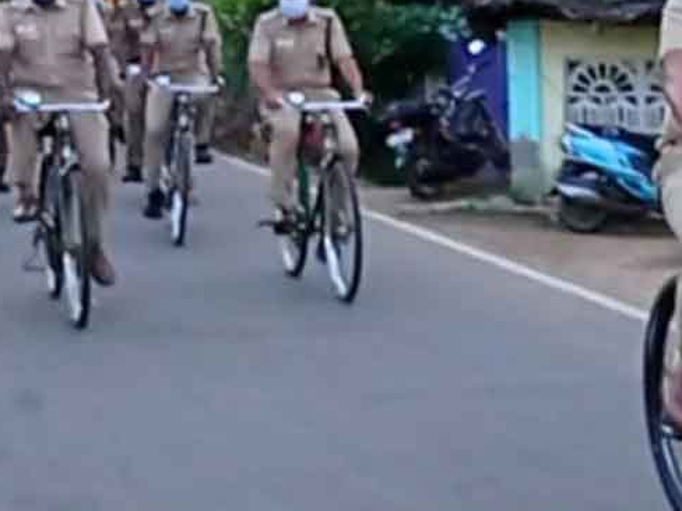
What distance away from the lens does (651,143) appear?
64.9 ft

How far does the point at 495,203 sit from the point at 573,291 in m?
6.52

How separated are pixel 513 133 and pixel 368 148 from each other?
4378 mm

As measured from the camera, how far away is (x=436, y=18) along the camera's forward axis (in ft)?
88.0

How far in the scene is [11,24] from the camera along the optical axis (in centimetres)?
1447

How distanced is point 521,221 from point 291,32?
527cm

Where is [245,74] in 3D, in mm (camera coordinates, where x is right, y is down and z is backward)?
(-1124, -2125, -30086)

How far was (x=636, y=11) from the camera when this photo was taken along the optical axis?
20.1 metres

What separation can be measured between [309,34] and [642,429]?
5.75 m

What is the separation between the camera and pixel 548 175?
21449 mm

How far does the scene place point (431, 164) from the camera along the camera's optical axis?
73.8ft

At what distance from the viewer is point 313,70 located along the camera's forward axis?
15402 millimetres

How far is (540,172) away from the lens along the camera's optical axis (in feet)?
70.5

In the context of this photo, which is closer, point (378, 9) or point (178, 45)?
point (178, 45)

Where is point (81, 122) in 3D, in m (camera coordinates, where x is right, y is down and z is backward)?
(-1.40, -0.72, -13.89)

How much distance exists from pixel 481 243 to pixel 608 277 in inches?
91.7

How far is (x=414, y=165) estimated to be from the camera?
22.5 meters

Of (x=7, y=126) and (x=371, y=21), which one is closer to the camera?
(x=7, y=126)

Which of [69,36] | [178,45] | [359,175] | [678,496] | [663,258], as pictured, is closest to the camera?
[678,496]

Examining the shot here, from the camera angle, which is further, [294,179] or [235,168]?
[235,168]

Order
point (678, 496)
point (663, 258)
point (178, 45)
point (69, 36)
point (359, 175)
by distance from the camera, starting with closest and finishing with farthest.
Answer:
1. point (678, 496)
2. point (69, 36)
3. point (663, 258)
4. point (178, 45)
5. point (359, 175)

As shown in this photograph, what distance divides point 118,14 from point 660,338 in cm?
1852

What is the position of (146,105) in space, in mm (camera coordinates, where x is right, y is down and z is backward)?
(-1543, -1189, -20304)
